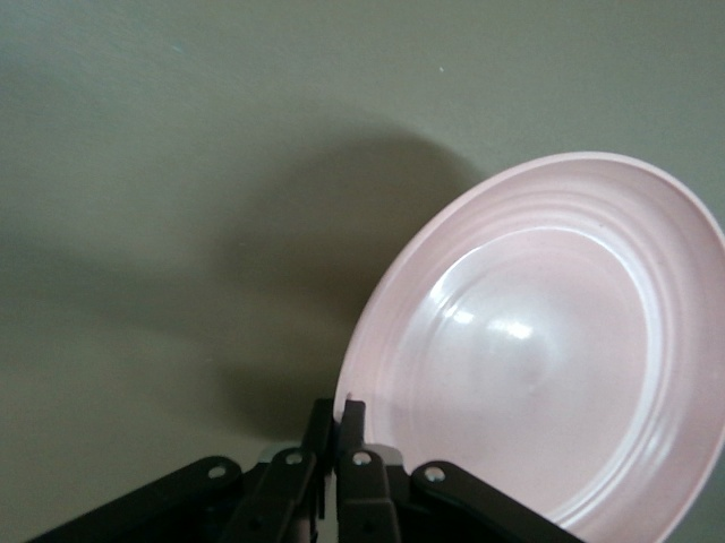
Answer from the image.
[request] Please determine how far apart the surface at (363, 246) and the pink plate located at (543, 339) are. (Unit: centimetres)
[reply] 10.6 cm
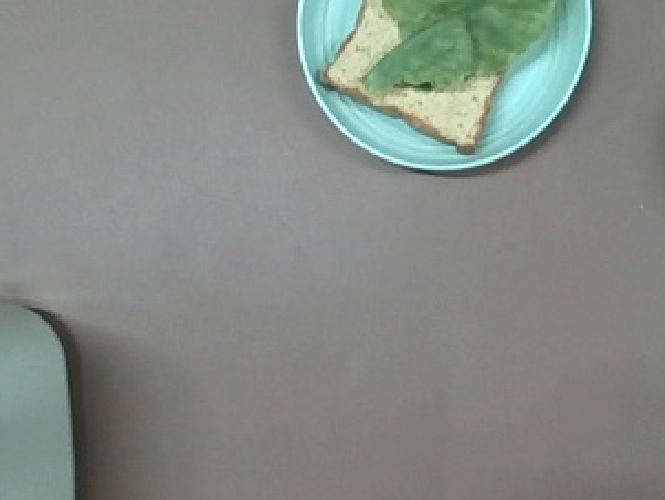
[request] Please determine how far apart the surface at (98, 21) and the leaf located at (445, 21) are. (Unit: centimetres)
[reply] 25.2 cm
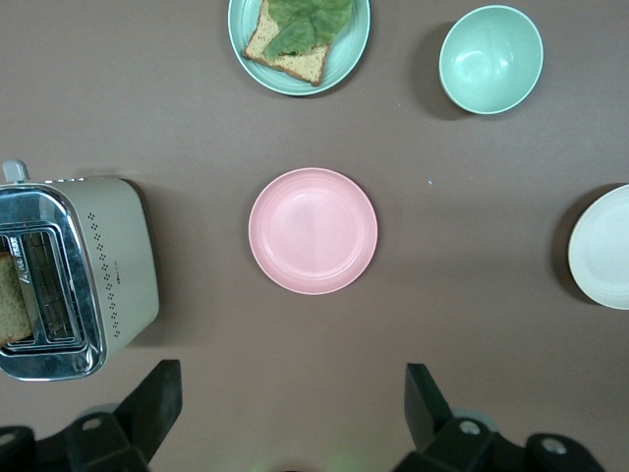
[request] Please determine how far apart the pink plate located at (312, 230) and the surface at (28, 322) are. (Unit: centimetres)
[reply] 39.6 cm
